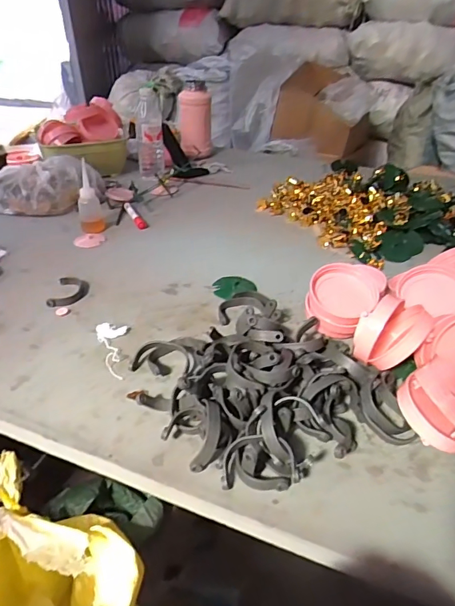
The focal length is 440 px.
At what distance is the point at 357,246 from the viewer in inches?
34.13

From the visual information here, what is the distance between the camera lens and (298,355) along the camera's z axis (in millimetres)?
577

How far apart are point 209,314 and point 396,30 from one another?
8.117 feet

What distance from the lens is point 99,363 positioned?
61.4cm

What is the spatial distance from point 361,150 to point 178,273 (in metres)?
2.132

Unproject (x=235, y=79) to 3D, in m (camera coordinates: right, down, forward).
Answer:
(0.043, -1.261, 2.490)

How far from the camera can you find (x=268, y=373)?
53.4 cm

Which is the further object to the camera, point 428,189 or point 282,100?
point 282,100

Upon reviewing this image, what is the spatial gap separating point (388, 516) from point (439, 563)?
0.054 meters

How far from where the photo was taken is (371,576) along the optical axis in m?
0.401

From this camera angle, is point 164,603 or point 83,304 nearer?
point 83,304

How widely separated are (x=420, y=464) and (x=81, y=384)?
419 mm

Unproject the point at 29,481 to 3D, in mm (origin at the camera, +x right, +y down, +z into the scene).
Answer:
(-478, 431, 1069)

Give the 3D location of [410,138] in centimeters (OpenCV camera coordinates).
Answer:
(96.0, -86.1, 232.1)

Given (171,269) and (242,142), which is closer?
(171,269)

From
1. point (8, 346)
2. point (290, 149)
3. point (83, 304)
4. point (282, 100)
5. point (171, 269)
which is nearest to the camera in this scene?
point (8, 346)

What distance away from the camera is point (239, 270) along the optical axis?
2.725 feet

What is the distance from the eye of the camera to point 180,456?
1.612ft

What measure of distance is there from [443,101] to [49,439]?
2286mm

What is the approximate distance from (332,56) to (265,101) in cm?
45.7

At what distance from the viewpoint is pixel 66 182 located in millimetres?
1016

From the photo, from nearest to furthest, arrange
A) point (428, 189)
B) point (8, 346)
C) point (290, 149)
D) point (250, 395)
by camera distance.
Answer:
point (250, 395) → point (8, 346) → point (428, 189) → point (290, 149)

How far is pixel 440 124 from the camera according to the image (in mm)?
2109
